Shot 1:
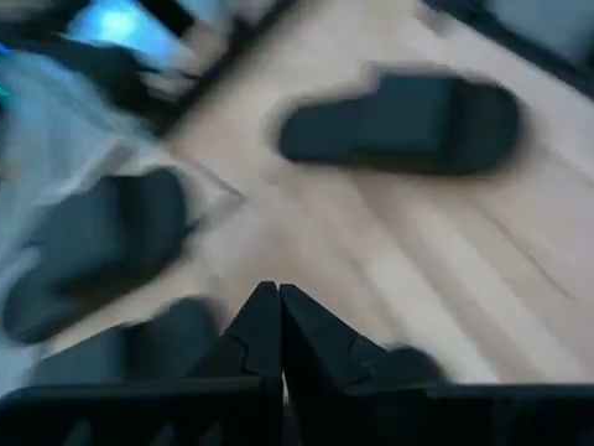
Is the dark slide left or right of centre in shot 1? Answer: Right.
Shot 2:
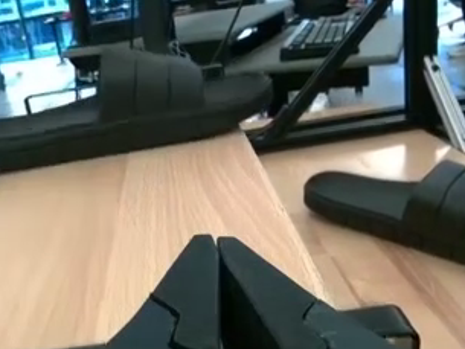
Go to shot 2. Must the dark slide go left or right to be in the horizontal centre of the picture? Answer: Left.
